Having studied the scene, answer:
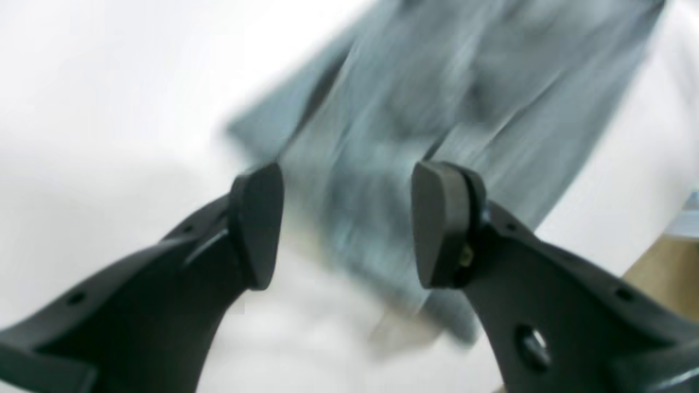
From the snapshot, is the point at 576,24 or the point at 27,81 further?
the point at 576,24

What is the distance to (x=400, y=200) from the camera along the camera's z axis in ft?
0.701

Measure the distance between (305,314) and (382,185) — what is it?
0.105 m

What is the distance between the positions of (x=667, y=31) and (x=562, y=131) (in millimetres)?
149

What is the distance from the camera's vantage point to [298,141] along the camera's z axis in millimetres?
200

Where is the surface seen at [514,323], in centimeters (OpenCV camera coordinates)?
(3.9, 3.1, 7.3)

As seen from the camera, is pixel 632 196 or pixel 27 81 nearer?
pixel 27 81

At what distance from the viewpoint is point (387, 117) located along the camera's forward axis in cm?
21.2

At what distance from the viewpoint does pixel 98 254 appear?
18.0 centimetres

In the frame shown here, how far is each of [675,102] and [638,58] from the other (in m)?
0.056

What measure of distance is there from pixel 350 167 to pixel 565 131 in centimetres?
17.7

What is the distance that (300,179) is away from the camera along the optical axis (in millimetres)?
202

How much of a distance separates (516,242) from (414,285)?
0.156m

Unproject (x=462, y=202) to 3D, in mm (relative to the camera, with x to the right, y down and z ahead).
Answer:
(29, 1, 81)

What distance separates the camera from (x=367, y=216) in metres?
0.210

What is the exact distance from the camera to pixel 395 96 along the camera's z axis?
0.701ft

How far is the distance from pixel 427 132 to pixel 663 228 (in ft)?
0.743

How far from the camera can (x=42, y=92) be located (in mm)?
176

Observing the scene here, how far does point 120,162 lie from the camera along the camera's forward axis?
0.183 metres

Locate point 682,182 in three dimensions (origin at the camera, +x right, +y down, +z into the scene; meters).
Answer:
(0.287, -0.015, 0.255)
